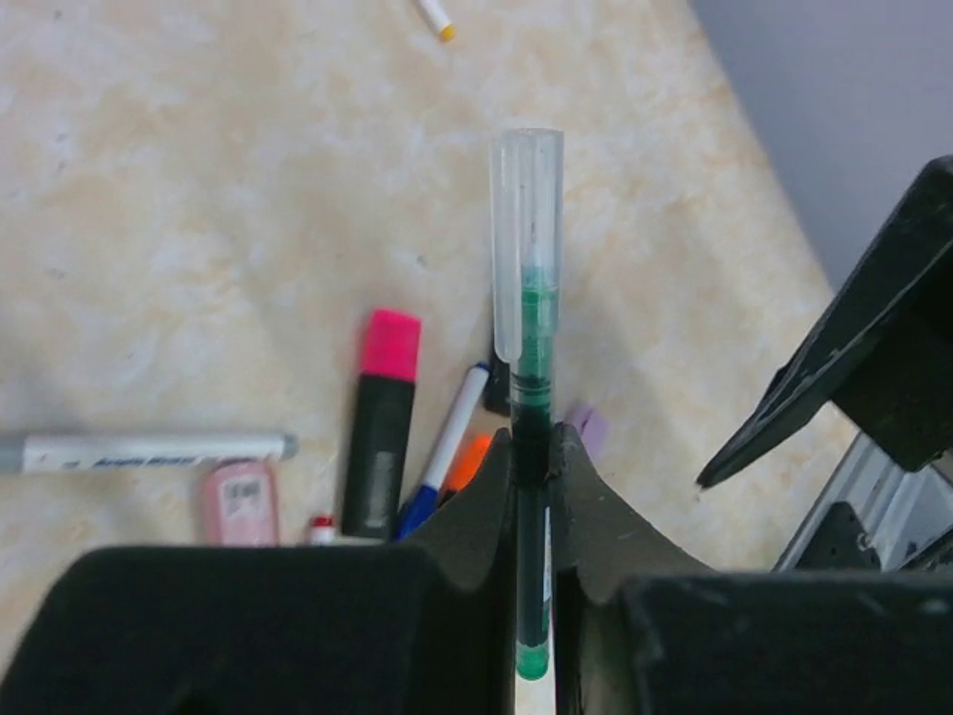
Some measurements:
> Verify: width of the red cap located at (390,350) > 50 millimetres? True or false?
false
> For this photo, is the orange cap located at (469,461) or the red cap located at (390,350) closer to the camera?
the orange cap
